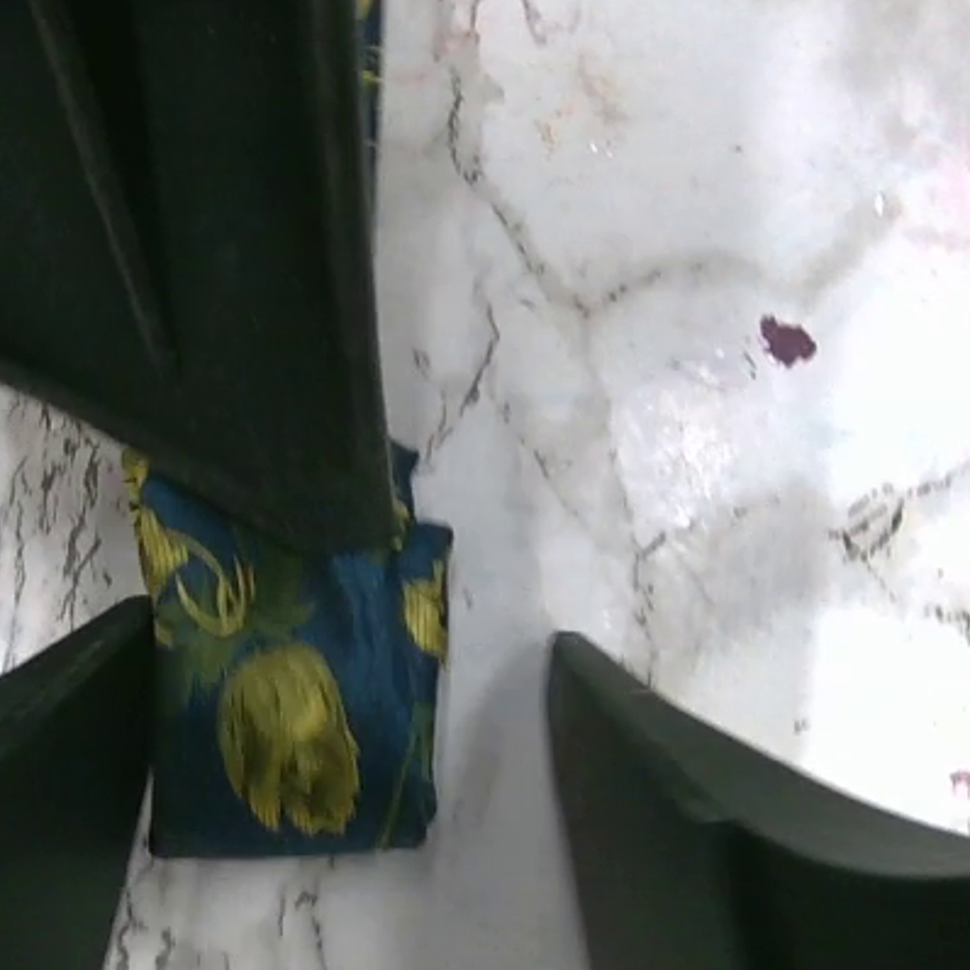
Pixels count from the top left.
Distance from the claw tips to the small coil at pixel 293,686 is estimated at 28 millimeters.
